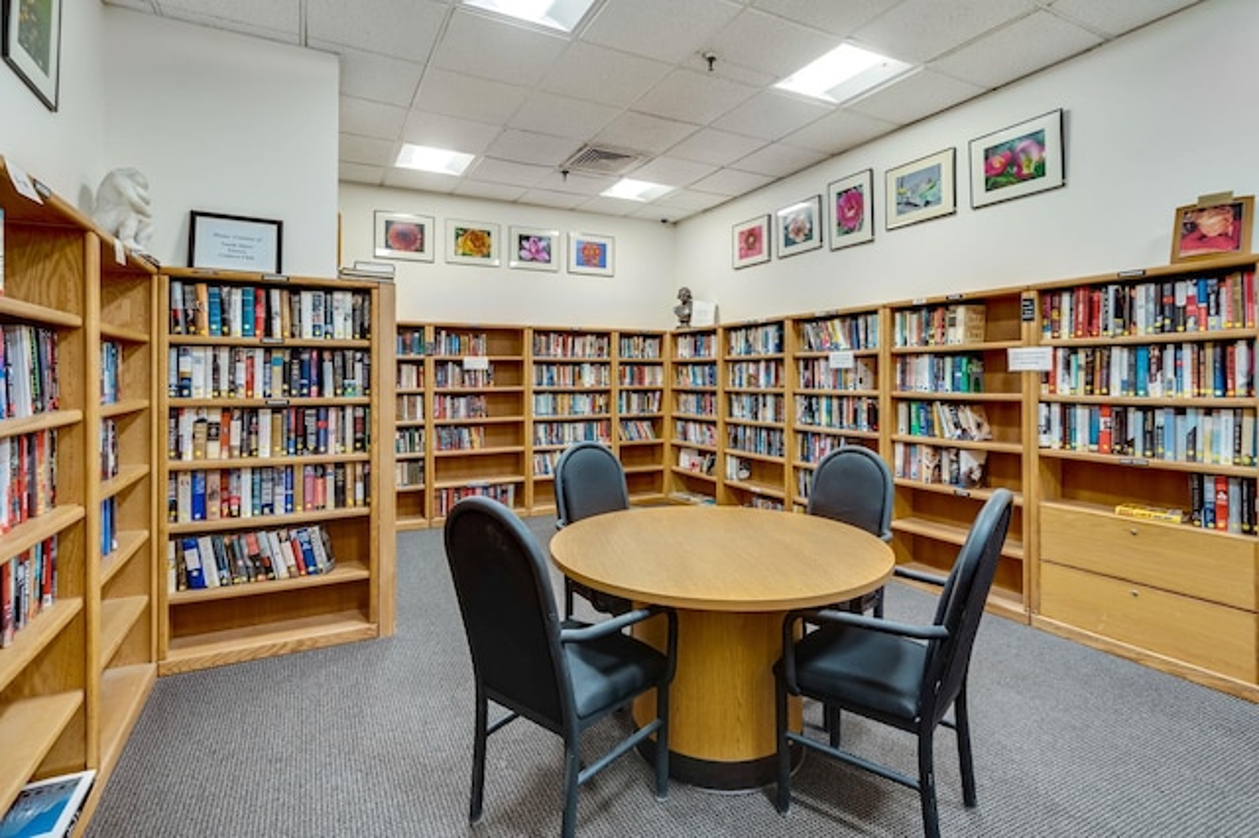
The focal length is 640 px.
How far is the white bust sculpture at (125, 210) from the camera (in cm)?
262.3
